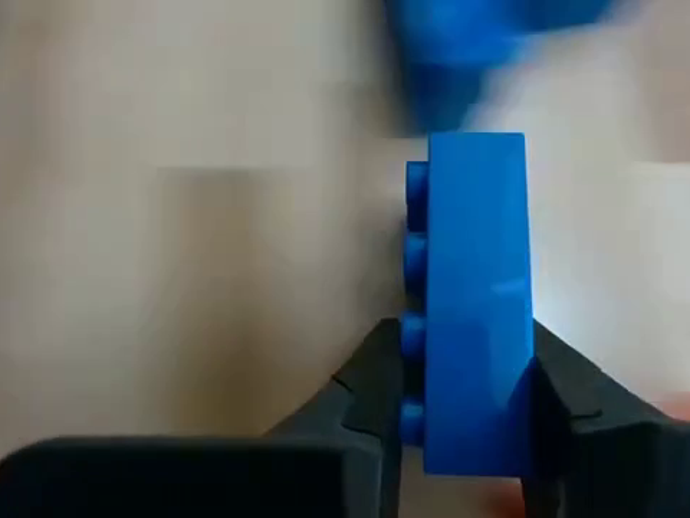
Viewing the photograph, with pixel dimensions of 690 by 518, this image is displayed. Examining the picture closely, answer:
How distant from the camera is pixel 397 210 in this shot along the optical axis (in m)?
0.122

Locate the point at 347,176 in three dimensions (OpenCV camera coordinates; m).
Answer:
(0.001, -0.022, 0.125)

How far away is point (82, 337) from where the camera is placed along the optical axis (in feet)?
0.381

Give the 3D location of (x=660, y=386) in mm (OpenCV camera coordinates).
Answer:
(79, 32, 108)

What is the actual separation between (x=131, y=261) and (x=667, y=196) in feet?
0.467

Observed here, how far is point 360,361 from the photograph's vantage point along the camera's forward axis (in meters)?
0.083

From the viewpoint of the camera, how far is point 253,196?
0.124 metres

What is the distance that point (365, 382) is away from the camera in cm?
7.4

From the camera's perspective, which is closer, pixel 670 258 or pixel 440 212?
pixel 440 212

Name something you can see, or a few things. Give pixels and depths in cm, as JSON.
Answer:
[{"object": "blue brick", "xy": [473, 304], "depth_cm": 8.5}]

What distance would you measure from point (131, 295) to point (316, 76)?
75 mm

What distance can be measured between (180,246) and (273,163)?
3.2cm

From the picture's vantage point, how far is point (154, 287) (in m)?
0.119

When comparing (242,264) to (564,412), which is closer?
(564,412)

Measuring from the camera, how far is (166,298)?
4.64 inches

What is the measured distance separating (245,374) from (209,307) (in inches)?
0.73

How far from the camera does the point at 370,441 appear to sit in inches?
2.42

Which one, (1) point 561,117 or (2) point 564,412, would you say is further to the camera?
(1) point 561,117
